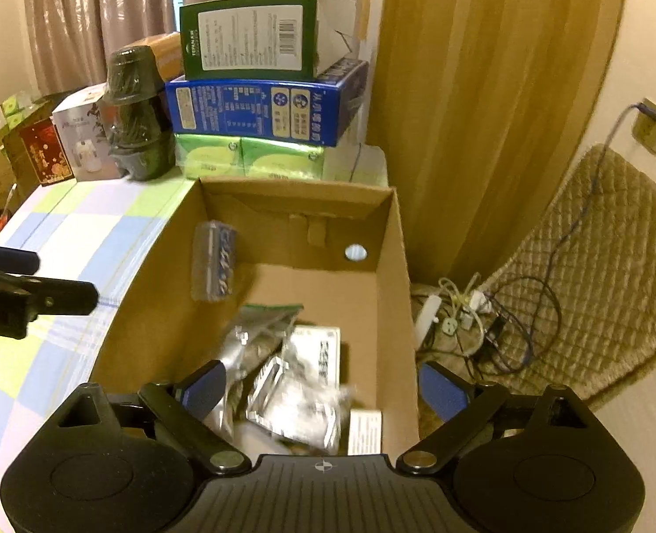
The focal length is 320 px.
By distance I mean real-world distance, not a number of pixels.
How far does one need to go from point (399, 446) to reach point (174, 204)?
488mm

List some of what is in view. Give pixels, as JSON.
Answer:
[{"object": "blue-labelled floss-pick case", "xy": [215, 259]}, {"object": "brown cardboard box", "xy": [393, 289]}, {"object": "blurred clear-wrapped metal rack", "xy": [295, 404]}]

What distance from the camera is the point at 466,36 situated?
0.459 metres

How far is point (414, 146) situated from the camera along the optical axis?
64.7 centimetres

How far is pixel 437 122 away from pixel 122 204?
0.624 m

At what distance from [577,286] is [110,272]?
2.615 feet

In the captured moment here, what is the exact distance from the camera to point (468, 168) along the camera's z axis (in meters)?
0.672

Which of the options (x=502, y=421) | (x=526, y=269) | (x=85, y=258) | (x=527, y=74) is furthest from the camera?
(x=526, y=269)

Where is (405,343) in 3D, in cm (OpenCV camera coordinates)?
(5.5, 5.4, 22.5)

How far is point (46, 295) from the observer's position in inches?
4.68

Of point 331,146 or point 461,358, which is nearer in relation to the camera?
point 331,146

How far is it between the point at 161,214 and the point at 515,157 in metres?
0.729

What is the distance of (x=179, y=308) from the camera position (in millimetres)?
307

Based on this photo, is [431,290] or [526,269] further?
[431,290]

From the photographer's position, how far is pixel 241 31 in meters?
0.343

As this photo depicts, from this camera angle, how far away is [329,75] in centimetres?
41.3

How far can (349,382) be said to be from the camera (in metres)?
0.319

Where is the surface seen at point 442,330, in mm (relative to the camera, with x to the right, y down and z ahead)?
(269, 147, 729)
